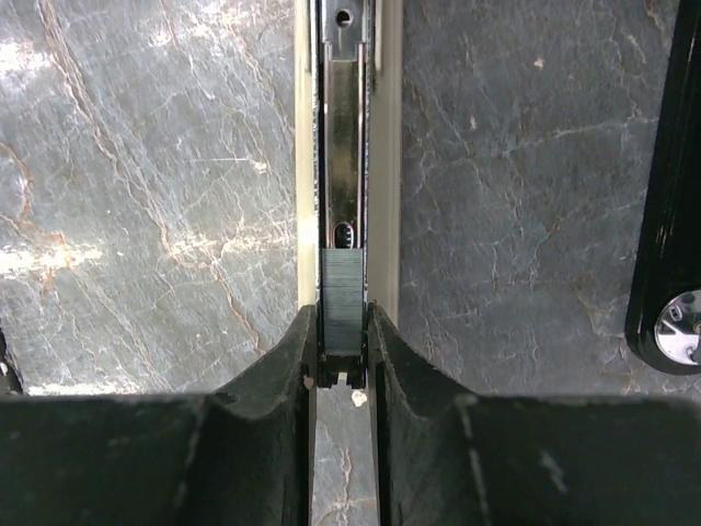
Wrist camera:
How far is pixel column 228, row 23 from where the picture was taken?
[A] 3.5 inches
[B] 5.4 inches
B
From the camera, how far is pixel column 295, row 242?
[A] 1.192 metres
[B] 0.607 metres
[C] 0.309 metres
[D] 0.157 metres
D
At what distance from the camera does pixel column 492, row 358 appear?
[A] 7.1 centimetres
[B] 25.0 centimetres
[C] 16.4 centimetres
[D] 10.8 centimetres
C
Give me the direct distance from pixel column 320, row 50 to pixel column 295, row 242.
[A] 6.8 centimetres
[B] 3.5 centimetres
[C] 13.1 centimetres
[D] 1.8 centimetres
A
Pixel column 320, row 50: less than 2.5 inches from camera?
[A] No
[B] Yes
A
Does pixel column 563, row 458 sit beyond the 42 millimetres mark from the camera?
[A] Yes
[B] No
B
